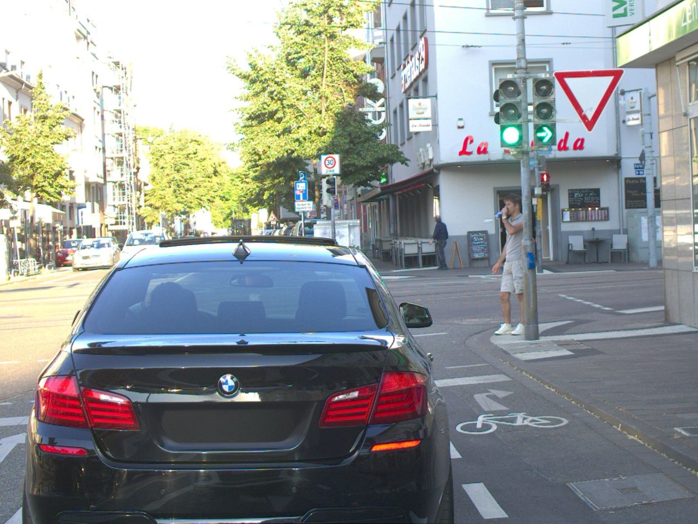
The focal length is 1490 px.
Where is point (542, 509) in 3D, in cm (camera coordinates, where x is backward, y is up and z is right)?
(-804, -132, 103)

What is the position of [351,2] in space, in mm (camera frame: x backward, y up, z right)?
(-49644, 8554, 91)

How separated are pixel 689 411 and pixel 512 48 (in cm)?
3672

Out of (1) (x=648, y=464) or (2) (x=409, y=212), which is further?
(2) (x=409, y=212)

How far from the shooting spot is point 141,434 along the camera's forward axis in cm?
577

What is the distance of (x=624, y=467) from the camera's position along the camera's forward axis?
29.5 ft

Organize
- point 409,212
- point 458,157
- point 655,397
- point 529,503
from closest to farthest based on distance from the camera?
point 529,503, point 655,397, point 458,157, point 409,212

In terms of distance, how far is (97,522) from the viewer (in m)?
5.67

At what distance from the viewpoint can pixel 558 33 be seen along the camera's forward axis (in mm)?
46728

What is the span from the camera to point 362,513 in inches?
222

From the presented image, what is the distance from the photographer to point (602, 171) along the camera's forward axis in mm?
46915

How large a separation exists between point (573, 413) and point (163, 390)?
20.5 ft

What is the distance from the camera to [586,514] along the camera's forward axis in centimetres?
782

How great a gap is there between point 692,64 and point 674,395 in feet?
23.2

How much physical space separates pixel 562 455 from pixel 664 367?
4.75 meters

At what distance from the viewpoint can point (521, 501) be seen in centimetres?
821

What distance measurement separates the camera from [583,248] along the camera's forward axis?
46.6 metres

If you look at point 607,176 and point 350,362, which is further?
point 607,176

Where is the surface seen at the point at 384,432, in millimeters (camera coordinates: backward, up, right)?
(-5824, -659, 137)

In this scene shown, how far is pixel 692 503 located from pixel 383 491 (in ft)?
9.06

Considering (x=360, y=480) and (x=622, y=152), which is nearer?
(x=360, y=480)

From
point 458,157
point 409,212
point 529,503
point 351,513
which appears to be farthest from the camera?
point 409,212

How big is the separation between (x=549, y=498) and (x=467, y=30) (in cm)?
3938
